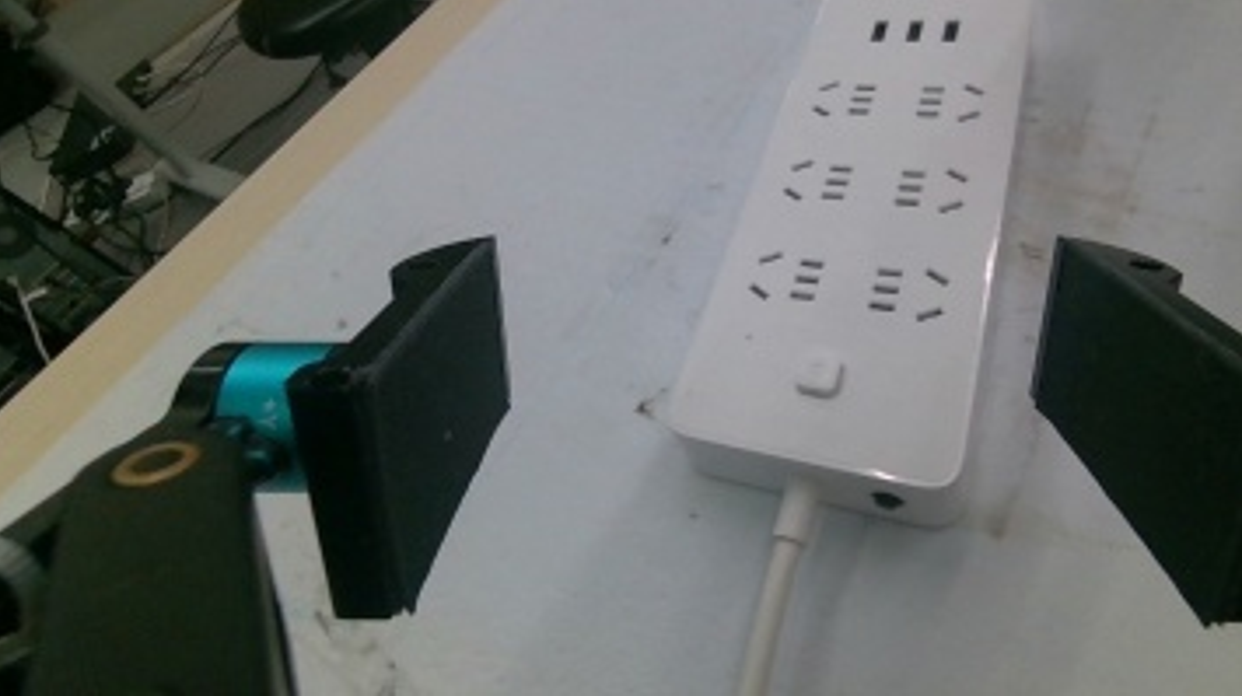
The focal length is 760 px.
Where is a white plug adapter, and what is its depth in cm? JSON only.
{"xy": [823, 393], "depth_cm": 21.8}
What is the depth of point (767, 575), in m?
0.208
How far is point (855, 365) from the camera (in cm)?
22.2
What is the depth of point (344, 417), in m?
0.070
